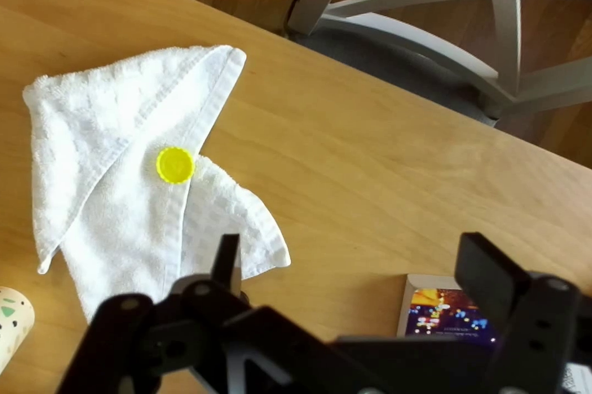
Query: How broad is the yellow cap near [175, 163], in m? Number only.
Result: 0.032
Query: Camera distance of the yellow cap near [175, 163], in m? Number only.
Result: 0.333
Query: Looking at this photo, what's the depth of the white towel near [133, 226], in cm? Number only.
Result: 34.9
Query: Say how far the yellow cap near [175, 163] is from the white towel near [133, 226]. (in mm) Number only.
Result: 69
